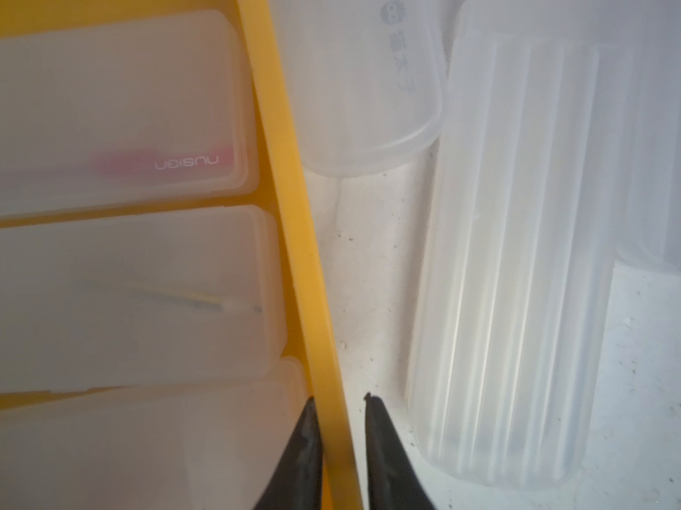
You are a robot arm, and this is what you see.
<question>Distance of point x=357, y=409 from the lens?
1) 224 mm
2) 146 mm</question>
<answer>2</answer>
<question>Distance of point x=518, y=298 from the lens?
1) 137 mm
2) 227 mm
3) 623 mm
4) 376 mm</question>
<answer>1</answer>
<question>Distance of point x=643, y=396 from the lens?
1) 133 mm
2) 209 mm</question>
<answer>1</answer>
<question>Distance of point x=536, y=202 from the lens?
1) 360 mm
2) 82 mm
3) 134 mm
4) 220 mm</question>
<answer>3</answer>
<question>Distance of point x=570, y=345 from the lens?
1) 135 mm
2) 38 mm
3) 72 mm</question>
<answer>1</answer>
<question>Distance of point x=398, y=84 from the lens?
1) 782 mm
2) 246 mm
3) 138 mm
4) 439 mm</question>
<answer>3</answer>
